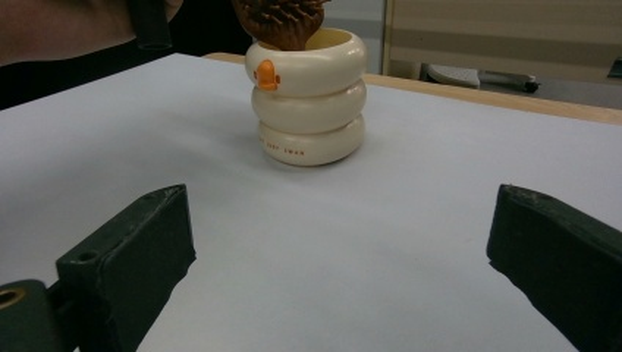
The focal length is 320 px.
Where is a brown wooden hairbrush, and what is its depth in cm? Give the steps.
Location: (282, 22)
Edges: (242, 25), (320, 25)
Apparent span = 320 - 242 = 78 px
True span ≈ 6.5 cm
Depth = focal length · true span / apparent span = 320 · 6.5 / 78 = 26.7 cm
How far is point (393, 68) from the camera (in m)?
1.542
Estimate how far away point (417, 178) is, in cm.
26.6
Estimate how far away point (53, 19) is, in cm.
20.0
